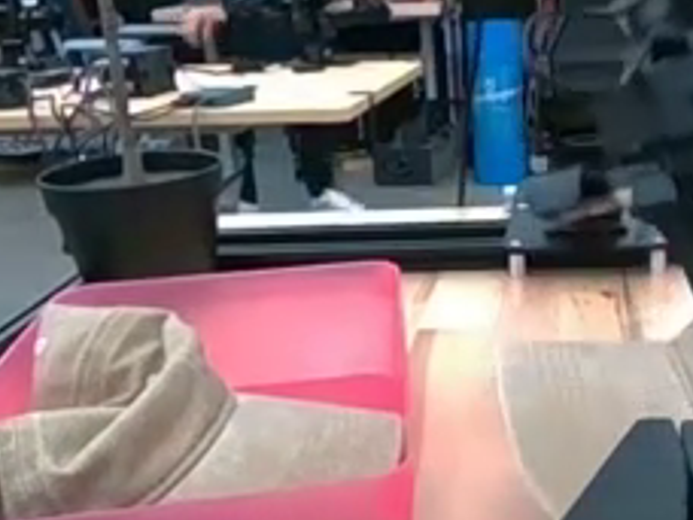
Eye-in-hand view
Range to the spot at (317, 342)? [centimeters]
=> 63.8 cm
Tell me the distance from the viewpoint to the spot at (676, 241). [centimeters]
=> 46.4 cm
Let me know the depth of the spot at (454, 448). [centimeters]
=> 50.7 cm
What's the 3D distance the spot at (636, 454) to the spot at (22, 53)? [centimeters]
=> 269.9 cm
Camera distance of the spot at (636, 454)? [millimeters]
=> 89 mm
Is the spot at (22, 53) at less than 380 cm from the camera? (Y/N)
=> Y
